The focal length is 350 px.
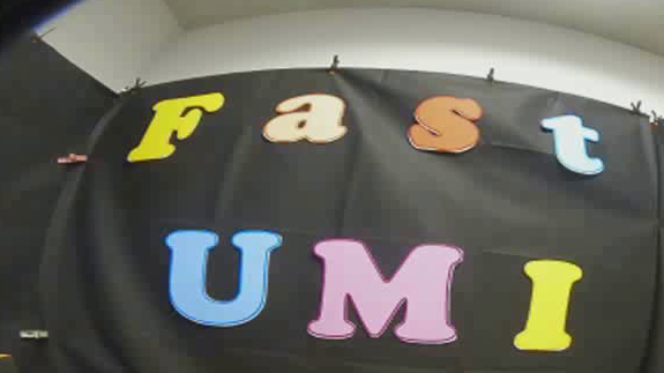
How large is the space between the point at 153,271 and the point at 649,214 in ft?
4.694

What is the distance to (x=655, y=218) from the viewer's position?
2.157 ft

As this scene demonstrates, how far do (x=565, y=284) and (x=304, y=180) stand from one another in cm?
70.3

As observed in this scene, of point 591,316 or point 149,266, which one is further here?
point 149,266

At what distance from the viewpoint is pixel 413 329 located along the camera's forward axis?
2.278 ft

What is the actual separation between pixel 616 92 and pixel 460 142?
24.80 inches

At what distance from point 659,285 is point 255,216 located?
1090 millimetres

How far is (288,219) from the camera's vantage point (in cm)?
85.8

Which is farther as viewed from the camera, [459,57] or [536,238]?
[459,57]

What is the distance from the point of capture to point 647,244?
0.638 metres

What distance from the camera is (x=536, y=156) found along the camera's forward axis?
788 millimetres

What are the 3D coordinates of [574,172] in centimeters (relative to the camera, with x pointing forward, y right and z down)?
(75.3, 60.3, -8.8)

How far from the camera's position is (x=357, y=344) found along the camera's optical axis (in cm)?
71.0

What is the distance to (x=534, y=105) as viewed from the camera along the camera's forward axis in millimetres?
849

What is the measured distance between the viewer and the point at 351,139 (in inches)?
35.53

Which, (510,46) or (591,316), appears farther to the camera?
(510,46)

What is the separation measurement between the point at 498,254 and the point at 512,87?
571 millimetres

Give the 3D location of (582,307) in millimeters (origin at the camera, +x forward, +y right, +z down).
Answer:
(622, 589, 294)

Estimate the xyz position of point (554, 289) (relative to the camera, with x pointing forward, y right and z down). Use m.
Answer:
(0.656, 0.513, 0.248)

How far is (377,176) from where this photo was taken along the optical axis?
84.7 centimetres

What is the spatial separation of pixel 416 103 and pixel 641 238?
2.424 ft
